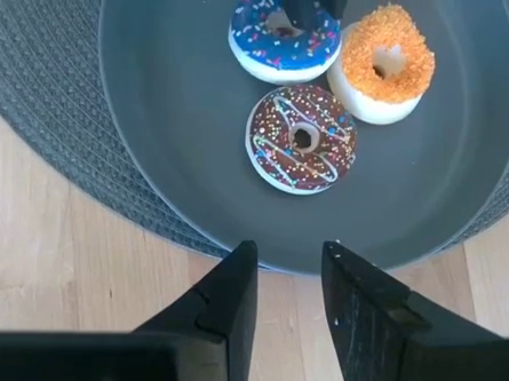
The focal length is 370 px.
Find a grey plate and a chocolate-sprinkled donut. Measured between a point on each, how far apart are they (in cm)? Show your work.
Grey plate: at (412, 193), depth ≈ 18.3 cm
Chocolate-sprinkled donut: at (300, 126), depth ≈ 16.5 cm
Difference in the image plane ≈ 6.5 cm
Depth difference = 18.3 - 16.5 = 1.8 cm
Total distance = √(difference in the image plane² + depth difference²) = √(6.5² + 1.8²) = 6.7 cm
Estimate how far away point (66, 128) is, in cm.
15.9
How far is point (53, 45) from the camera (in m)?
0.162
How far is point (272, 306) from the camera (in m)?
0.167
